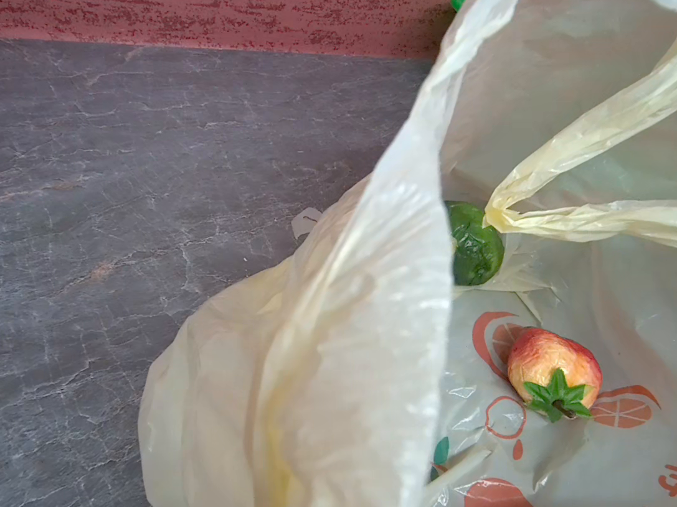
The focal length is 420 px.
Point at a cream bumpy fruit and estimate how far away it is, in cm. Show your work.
Location: (555, 374)
Edge pixels: (538, 411), (568, 339)
Size in pixels = sqrt((568 - 538)**2 + (411 - 339)**2) = 78 px
Real size ~ 5.1 cm
Distance = focal length * real size / size in pixels = 420 * 5.1 / 78 = 27.5 cm
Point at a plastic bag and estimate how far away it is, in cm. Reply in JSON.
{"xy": [676, 83], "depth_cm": 13.3}
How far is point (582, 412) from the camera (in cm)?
28.2
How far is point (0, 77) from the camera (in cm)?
43.4
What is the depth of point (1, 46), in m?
0.47
